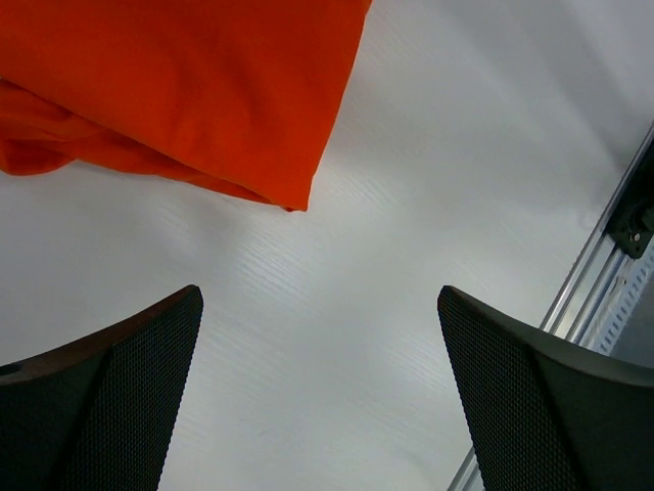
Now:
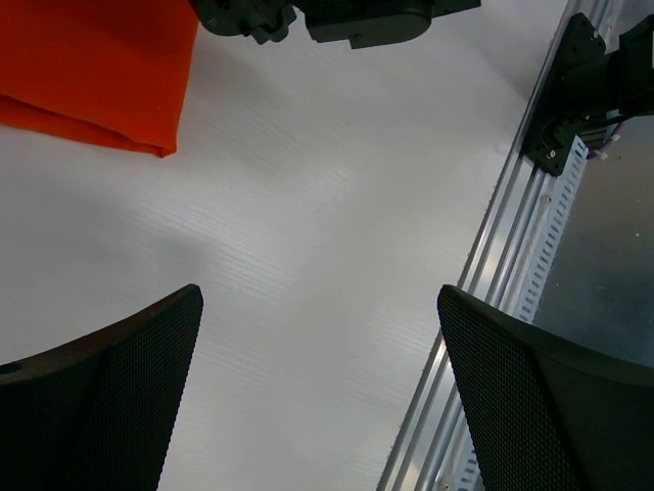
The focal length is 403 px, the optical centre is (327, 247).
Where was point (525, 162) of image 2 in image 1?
[607, 241]
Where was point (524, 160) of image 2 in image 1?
[607, 239]
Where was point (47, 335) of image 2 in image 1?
hidden
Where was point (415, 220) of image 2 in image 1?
[496, 290]
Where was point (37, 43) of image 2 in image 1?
[200, 100]
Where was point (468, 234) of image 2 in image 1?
[542, 308]
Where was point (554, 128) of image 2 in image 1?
[643, 211]
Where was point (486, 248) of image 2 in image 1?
[556, 323]
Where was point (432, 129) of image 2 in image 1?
[528, 202]
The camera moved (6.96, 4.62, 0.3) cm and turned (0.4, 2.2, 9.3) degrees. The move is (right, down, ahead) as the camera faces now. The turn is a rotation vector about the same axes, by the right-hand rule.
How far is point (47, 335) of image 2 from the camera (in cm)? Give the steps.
In image 1: hidden, so can't triangulate
Depth by eye ≈ 26.2 cm
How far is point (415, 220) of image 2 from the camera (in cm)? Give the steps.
In image 1: (496, 290)
Lens distortion: small
With the camera's turn undone = (496, 290) rotated by (-0.4, -2.2, -9.3) degrees = (483, 266)
Shift in x = 483 − 415 = 68 px
Pixels from centre = 483 − 327 = 156 px
Depth = (focal length × move right − pixels from centre × move ahead) / shift = (403 × 6.96 − 156 × 0.3) / 68 = (2804.88 − 46.8) / 68 = 2758.08 / 68 = 40.6 cm
